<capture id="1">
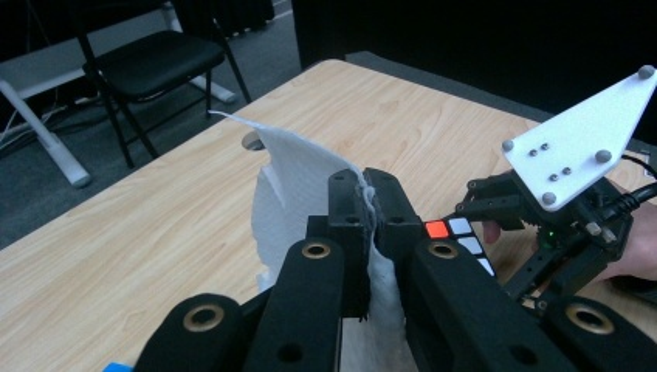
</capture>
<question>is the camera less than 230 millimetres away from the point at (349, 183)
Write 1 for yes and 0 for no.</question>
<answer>1</answer>
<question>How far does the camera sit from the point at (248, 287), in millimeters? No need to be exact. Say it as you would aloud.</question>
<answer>Three hundred eleven millimetres.</answer>
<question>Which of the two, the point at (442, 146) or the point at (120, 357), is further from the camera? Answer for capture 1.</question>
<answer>The point at (442, 146).</answer>
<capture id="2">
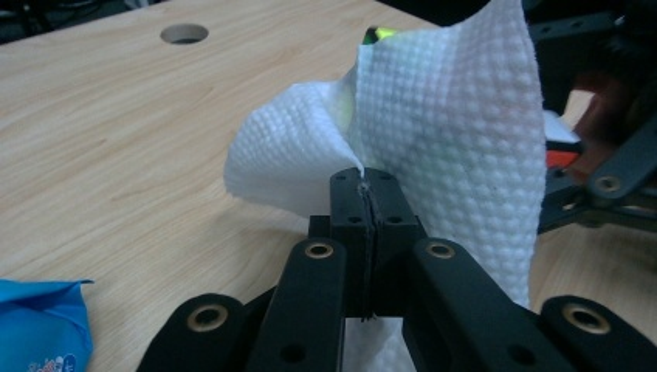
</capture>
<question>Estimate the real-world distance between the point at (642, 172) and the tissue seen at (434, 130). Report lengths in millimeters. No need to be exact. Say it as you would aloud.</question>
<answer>Sixty-four millimetres.</answer>
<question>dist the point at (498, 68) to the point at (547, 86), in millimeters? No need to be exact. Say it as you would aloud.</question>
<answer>Ninety-one millimetres.</answer>
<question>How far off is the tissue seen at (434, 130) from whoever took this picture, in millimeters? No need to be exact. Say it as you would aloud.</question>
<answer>Ninety-two millimetres.</answer>
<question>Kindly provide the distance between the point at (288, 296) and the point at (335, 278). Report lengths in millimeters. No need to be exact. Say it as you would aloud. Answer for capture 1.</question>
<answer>Ten millimetres.</answer>
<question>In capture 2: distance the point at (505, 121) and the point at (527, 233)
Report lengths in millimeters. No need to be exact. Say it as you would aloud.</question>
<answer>Twenty-nine millimetres.</answer>
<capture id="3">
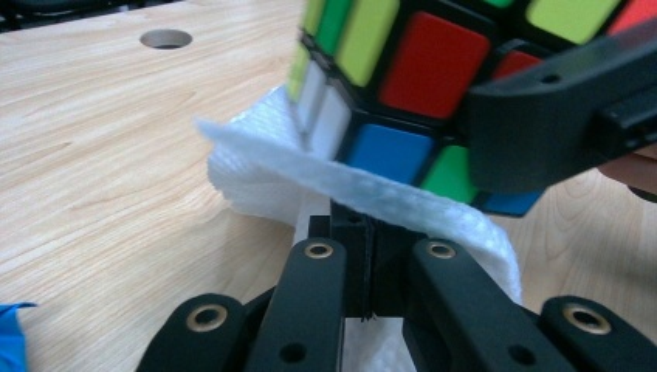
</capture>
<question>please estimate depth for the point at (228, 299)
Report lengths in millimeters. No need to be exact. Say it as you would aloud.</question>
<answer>Seventy-three millimetres.</answer>
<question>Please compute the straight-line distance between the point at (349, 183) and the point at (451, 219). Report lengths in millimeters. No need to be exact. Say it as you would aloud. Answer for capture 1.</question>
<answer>One hundred ninety-four millimetres.</answer>
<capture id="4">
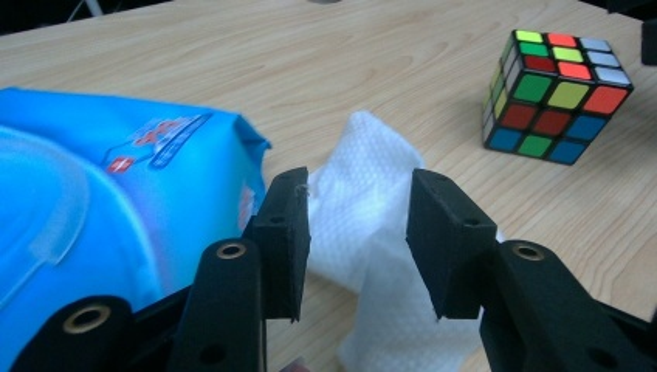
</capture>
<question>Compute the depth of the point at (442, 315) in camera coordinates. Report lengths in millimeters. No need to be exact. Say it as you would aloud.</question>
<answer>Seventy-nine millimetres.</answer>
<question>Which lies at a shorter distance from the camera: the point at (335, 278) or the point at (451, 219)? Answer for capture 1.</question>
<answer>The point at (335, 278).</answer>
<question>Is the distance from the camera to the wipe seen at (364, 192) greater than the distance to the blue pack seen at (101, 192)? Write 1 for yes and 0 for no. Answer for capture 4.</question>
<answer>1</answer>
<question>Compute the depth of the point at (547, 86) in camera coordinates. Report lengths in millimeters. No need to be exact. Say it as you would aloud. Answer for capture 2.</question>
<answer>One hundred forty-eight millimetres.</answer>
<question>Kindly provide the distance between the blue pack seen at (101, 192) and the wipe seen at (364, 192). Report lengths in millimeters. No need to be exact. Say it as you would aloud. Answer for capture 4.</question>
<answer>Ninety-nine millimetres.</answer>
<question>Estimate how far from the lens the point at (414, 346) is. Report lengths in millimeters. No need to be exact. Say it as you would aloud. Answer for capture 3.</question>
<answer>Eighty-six millimetres.</answer>
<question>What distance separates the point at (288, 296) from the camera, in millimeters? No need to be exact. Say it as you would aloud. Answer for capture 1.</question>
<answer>Fifty-nine millimetres.</answer>
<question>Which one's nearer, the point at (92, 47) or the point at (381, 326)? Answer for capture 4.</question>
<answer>The point at (381, 326).</answer>
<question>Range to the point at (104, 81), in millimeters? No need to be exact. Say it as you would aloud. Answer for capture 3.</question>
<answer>Two hundred seventy-seven millimetres.</answer>
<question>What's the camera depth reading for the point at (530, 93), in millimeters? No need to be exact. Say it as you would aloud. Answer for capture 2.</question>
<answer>Seventy-seven millimetres.</answer>
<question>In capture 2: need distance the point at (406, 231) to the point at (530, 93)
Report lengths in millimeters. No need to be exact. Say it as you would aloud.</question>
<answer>Forty-three millimetres.</answer>
